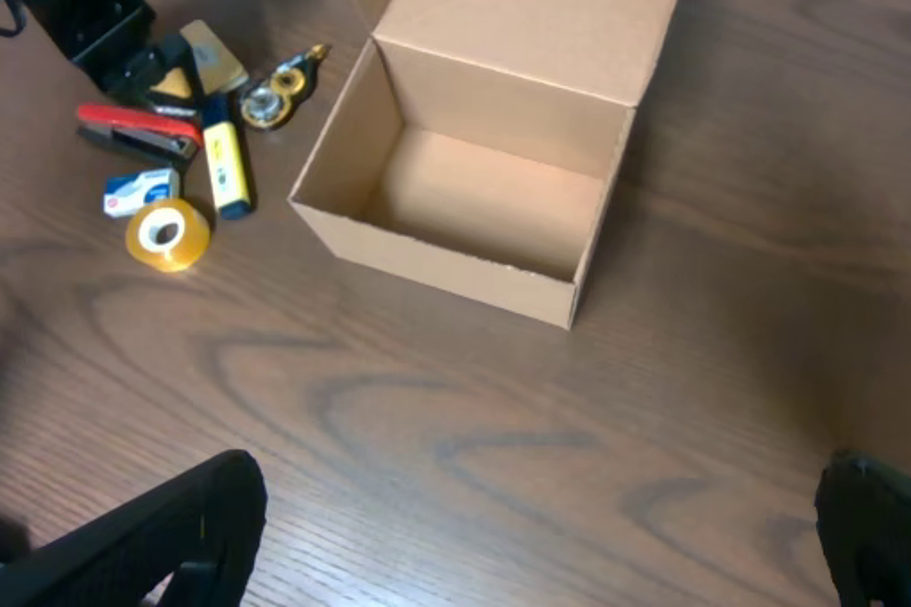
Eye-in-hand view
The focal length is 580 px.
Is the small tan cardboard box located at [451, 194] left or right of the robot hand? left
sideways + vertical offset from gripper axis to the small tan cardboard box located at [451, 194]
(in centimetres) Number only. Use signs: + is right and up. [-6.8, -6.0]
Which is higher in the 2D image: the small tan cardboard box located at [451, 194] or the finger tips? the small tan cardboard box located at [451, 194]
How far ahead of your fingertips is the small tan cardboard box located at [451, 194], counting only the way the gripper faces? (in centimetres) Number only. 38.7
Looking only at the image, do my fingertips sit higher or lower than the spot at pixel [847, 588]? higher
